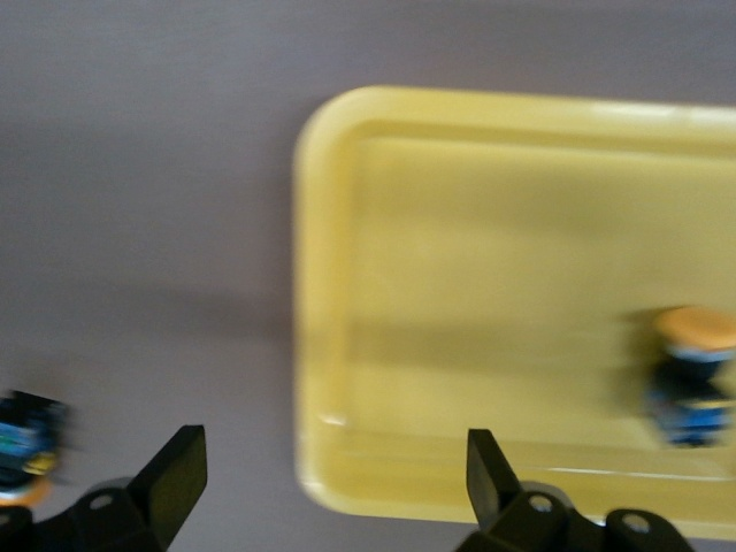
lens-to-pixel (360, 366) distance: 11 inches
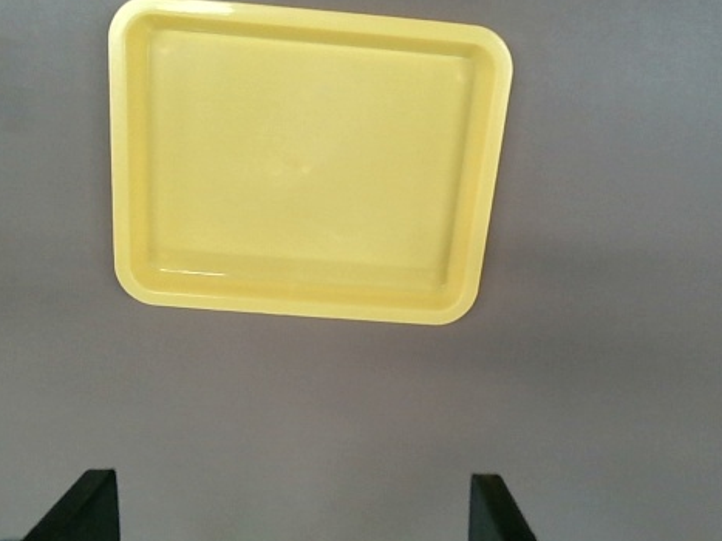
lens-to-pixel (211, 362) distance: 23 inches
